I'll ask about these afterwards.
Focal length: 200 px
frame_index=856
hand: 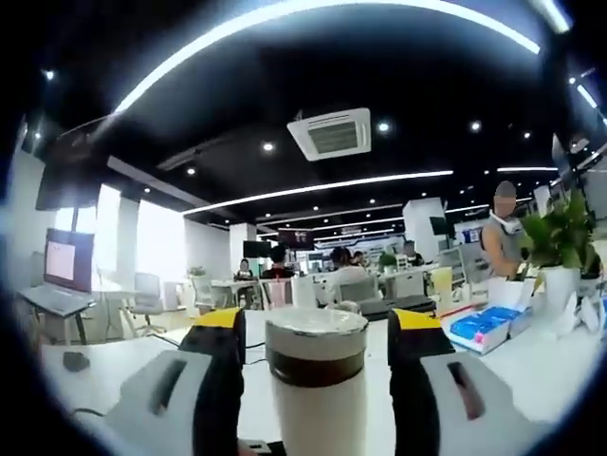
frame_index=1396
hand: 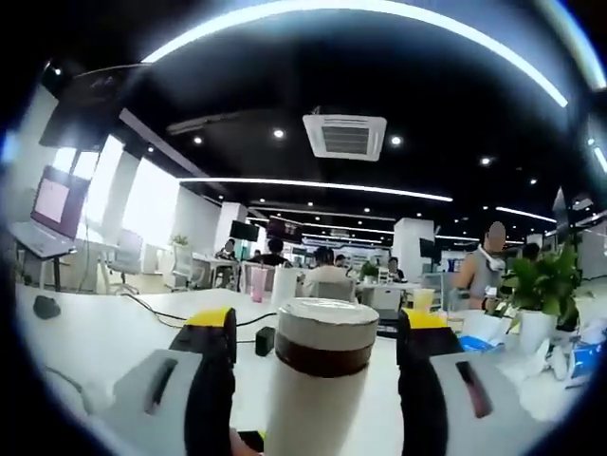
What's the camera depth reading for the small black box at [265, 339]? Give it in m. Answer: around 0.39 metres
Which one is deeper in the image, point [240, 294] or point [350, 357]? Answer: point [240, 294]
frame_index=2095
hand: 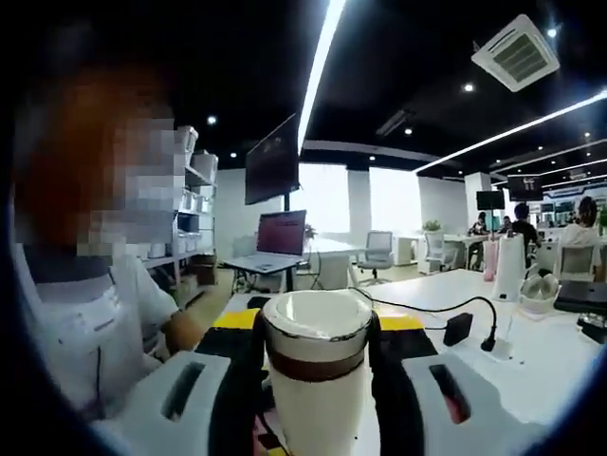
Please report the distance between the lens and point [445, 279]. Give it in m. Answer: around 0.78 metres
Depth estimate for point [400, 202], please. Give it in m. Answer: around 4.81 metres
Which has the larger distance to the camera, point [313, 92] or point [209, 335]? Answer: point [313, 92]
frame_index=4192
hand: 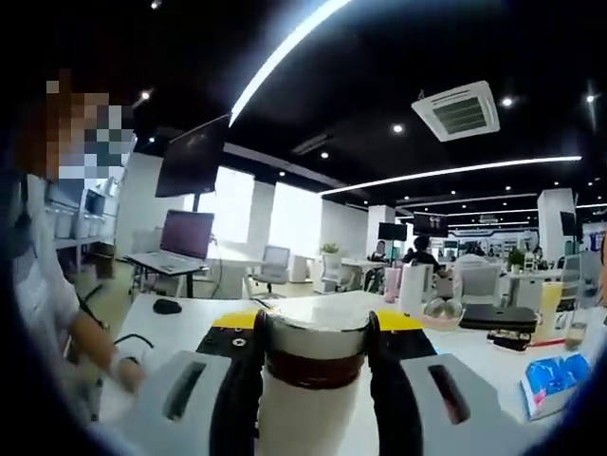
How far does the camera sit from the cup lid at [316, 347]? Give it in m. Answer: around 0.08 metres
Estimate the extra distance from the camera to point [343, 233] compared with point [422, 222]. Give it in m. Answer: around 3.26 metres
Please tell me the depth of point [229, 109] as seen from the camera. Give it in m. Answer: around 2.58 metres
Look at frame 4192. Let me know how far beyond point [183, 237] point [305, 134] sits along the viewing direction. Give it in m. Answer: around 2.58 metres
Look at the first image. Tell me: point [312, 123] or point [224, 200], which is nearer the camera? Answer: point [312, 123]
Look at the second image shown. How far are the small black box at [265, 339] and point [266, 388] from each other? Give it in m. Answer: around 0.14 metres
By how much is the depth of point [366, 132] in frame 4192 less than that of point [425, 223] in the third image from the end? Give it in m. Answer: 1.85 metres
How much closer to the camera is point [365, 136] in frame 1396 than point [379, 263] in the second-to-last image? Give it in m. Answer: 0.56 metres
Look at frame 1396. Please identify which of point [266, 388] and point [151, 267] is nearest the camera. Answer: point [266, 388]
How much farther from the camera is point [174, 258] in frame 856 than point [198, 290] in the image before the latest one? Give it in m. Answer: 1.82 metres
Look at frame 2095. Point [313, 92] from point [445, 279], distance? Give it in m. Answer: around 2.29 metres
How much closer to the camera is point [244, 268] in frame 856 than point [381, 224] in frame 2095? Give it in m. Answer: 0.68 metres
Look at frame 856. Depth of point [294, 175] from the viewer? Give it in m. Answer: around 3.90 metres
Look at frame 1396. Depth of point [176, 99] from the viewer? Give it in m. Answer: around 2.11 metres
